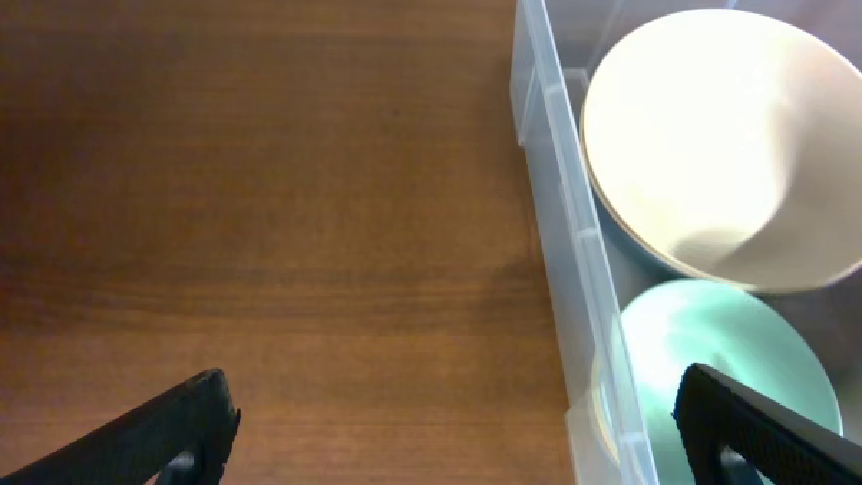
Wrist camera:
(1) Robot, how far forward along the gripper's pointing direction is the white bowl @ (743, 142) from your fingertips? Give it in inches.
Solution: 10.7
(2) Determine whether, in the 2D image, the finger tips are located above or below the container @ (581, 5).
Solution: Below.
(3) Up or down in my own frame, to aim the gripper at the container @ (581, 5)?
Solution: up
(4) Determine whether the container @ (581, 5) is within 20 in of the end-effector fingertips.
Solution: Yes.
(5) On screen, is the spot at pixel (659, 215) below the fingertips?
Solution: No.
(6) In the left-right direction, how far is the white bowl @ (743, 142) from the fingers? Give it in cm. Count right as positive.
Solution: 21.5
